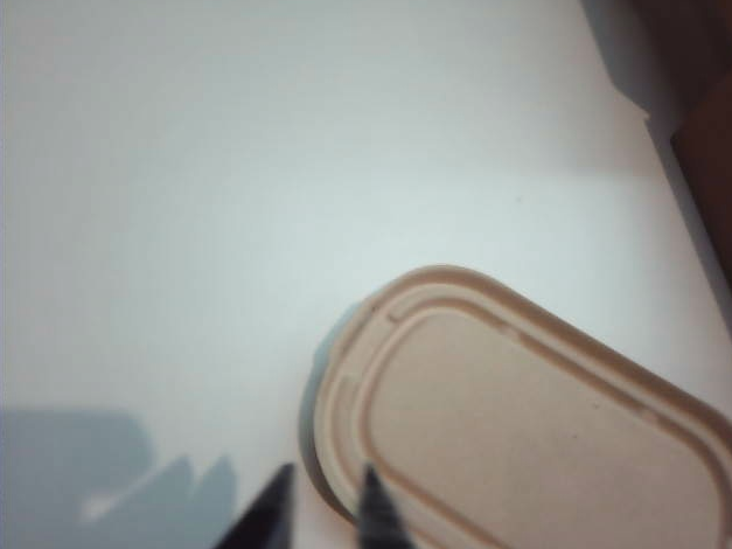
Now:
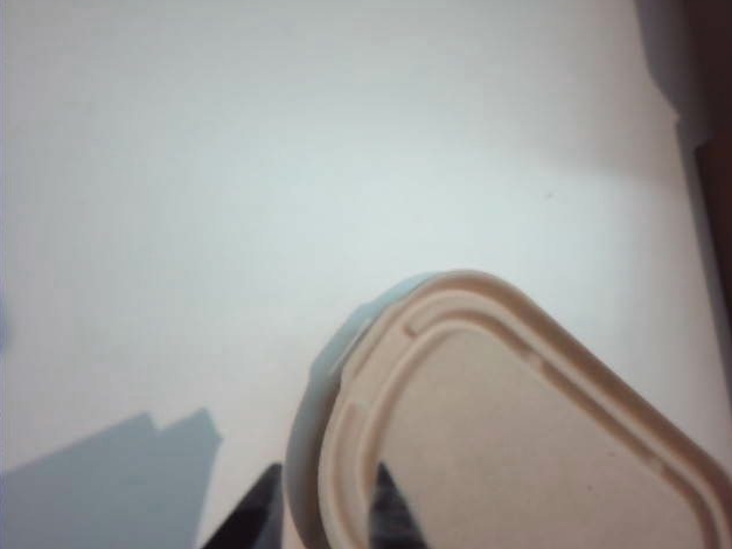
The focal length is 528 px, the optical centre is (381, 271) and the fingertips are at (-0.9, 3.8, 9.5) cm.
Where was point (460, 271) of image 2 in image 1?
[432, 266]
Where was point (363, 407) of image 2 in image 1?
[355, 379]
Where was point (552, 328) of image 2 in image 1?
[525, 306]
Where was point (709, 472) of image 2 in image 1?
[709, 420]
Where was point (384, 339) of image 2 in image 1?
[369, 326]
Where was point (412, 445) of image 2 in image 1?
[400, 405]
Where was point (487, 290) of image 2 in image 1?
[461, 280]
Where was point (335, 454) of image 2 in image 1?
[332, 416]
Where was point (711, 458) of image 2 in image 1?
[708, 407]
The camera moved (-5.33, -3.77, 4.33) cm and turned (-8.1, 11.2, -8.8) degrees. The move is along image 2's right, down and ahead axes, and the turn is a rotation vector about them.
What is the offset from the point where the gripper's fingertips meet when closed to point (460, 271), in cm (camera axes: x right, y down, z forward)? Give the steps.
Same point in image 1: (432, 266)
Lens distortion: small
Corrected for the turn = (432, 266) rotated by (8.1, -11.2, 8.8) degrees = (335, 191)
Shift in x = 335 - 460 = -125 px
Pixels from centre = 335 - 381 = -46 px
Depth = (focal length * move right - pixels from centre * move ahead) / shift = (528 * (-5.33) - (-46) * 4.33) / (-125) = (-2814.24 - (-199.18)) / (-125) = -2615.06 / (-125) = 20.9 cm
Right of the camera = (x - centre x) * depth / focal length = (460 - 381) * 20.9 / 528 = 3.1 cm
Down from the camera = (y - centre y) * depth / focal length = (271 - 271) * 20.9 / 528 = 0.0 cm
Offset = (right, down, depth) - fingertips = (3.1, 0.0, 20.9) - (-0.9, 3.8, 9.5) = (4.0, -3.8, 11.4) cm
Between the fingers? no
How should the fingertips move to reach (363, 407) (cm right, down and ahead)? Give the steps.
Same point in image 1: (355, 379)
Lens distortion: small
Corrected for the turn = (355, 379) rotated by (8.1, -11.2, 8.8) degrees = (240, 292)
Shift in x = 240 - 363 = -123 px
Pixels from centre = 240 - 381 = -141 px
Depth = (focal length * move right - pixels from centre * move ahead) / shift = (528 * (-5.33) - (-141) * 4.33) / (-123) = (-2814.24 - (-610.53)) / (-123) = -2203.71 / (-123) = 17.9 cm
Right of the camera = (x - centre x) * depth / focal length = (363 - 381) * 17.9 / 528 = -0.6 cm
Down from the camera = (y - centre y) * depth / focal length = (407 - 271) * 17.9 / 528 = 4.6 cm
Offset = (right, down, depth) - fingertips = (-0.6, 4.6, 17.9) - (-0.9, 3.8, 9.5) = (0.3, 0.8, 8.4) cm
Between the fingers? no
